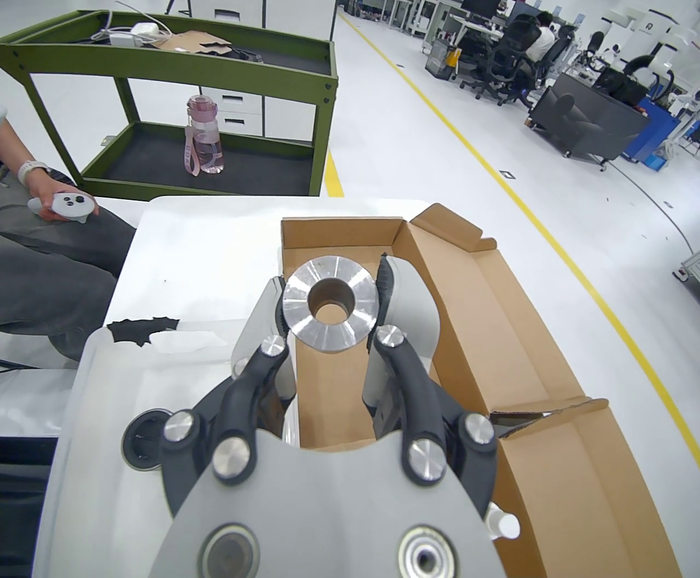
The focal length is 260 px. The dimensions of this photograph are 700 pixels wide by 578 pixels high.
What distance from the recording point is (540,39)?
2.850m

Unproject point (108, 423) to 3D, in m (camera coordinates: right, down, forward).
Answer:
(-0.261, 0.163, 0.278)

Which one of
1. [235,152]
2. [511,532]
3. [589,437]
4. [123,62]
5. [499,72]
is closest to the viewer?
[511,532]

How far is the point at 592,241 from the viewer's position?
177.4 centimetres

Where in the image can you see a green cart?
(164, 71)

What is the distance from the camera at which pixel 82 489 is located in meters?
0.238

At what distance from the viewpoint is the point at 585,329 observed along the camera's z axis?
4.158ft

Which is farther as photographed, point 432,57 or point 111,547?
point 432,57

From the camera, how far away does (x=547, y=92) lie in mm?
2716

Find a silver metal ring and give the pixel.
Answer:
(328, 301)

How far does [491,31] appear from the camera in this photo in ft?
9.881

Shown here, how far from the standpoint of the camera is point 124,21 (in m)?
0.597

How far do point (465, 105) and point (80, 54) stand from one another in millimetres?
3675

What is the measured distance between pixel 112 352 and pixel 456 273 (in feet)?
1.590

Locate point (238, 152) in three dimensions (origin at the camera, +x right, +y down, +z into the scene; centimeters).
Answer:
(-36.8, -45.0, 92.4)

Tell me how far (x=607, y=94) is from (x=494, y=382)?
3747mm

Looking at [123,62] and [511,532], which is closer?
[511,532]

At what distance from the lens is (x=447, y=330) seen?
35.1cm

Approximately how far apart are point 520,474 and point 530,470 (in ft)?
0.064
